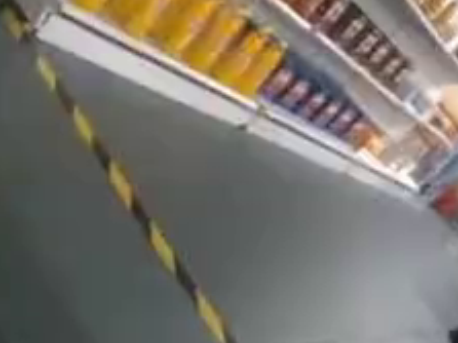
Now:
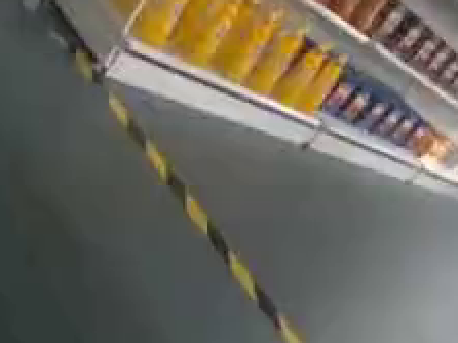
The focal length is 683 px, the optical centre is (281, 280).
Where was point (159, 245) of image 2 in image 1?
[76, 211]
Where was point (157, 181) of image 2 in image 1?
[81, 147]
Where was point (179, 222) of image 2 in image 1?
[101, 191]
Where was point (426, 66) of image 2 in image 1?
[367, 59]
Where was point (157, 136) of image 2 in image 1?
[85, 103]
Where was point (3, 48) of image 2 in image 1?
out of view
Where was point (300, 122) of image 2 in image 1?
[238, 103]
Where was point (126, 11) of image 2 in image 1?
out of view
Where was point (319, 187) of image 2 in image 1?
[252, 171]
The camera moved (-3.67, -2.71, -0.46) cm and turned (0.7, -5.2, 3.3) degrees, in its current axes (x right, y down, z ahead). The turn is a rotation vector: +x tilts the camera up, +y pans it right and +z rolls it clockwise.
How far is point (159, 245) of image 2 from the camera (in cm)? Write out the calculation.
Match in image 1: (76, 211)
Lens distortion: small
With the camera's turn undone = (76, 211) rotated by (-0.7, 5.2, -3.3) degrees = (139, 231)
Disparity in x = 139 - 159 = -20 px
Pixels from centre = 139 - 281 = -142 px
Depth = (focal length * move right - pixels from centre * move ahead) / disparity = (683 * (-3.67) - (-142) * (-0.46)) / (-20) = (-2506.61 - 65.32) / (-20) = -2571.93 / (-20) = 128.6 cm
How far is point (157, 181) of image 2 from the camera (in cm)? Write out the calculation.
Match in image 1: (81, 147)
Lens distortion: small
With the camera's turn undone = (81, 147) rotated by (-0.7, 5.2, -3.3) degrees = (140, 168)
Disparity in x = 140 - 157 = -17 px
Pixels from centre = 140 - 281 = -141 px
Depth = (focal length * move right - pixels from centre * move ahead) / disparity = (683 * (-3.67) - (-141) * (-0.46)) / (-17) = (-2506.61 - 64.86) / (-17) = -2571.47 / (-17) = 151.3 cm
